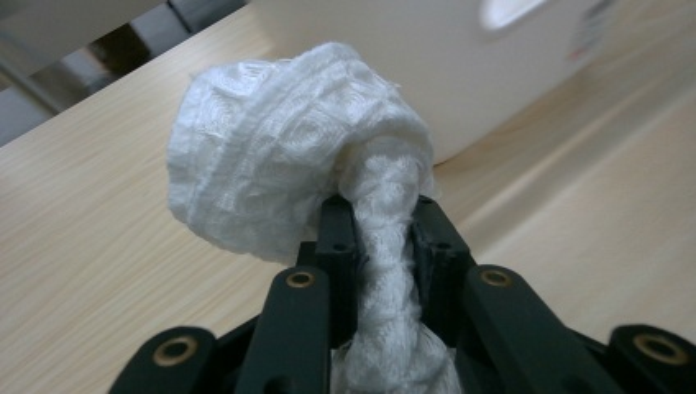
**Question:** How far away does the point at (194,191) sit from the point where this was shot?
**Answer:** Looks like 0.095 meters.

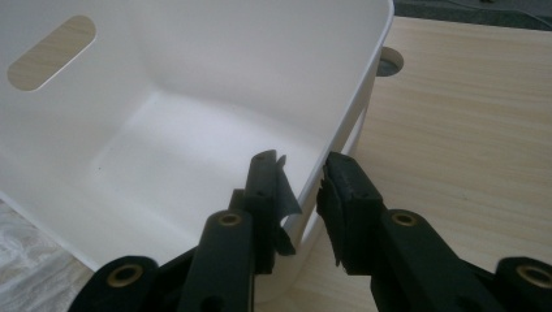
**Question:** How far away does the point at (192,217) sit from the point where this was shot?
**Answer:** Looks like 0.248 meters.

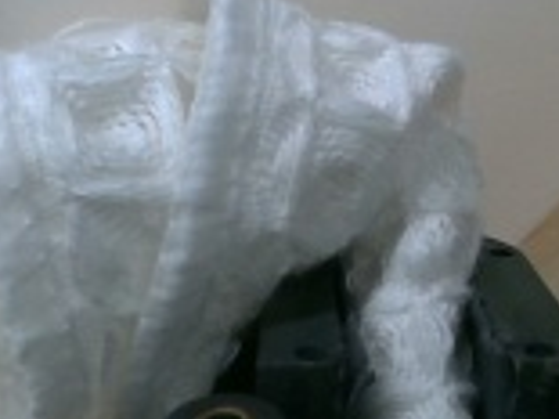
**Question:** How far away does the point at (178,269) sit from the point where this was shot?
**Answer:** Looks like 0.080 meters.

